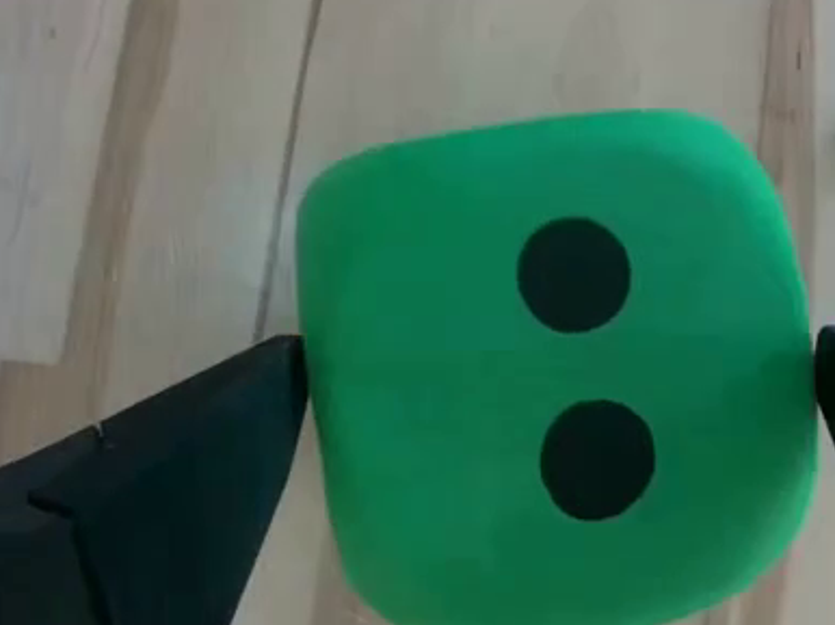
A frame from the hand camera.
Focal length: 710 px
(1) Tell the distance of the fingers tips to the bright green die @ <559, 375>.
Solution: approximately 0.7 cm
